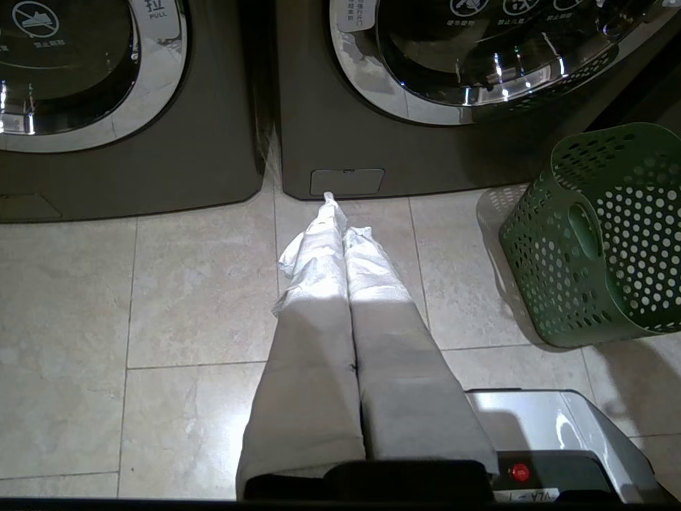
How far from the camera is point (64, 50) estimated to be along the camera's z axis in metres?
0.636

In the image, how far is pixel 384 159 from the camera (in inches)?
39.85

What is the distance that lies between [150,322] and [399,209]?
658 millimetres

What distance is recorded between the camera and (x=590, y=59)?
2.660ft

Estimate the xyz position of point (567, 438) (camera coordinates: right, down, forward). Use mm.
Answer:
(362, 293, 771)

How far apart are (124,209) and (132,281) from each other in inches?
6.79

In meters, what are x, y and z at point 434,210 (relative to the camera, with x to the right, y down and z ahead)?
(0.231, -0.113, 1.191)

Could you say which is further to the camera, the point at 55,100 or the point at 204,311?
the point at 204,311

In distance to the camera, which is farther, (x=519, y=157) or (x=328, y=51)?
(x=519, y=157)

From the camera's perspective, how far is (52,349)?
3.212 ft

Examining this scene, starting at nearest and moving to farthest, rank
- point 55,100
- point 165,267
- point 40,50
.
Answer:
point 40,50
point 55,100
point 165,267

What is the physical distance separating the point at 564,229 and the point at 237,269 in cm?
68.6

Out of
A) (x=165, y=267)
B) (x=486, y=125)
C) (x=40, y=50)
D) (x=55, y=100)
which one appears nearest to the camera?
(x=40, y=50)

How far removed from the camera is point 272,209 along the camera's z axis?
45.38 inches

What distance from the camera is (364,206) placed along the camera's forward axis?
1177 millimetres

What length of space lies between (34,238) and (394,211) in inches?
34.98

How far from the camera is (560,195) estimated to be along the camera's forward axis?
0.862 meters

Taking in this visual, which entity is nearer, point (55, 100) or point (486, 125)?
point (55, 100)

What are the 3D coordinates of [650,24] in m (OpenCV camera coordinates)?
(0.474, -0.354, 0.758)

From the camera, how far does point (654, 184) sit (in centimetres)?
99.6

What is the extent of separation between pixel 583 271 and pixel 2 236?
126.7cm

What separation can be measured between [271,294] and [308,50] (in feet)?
1.797

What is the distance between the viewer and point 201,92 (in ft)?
2.502
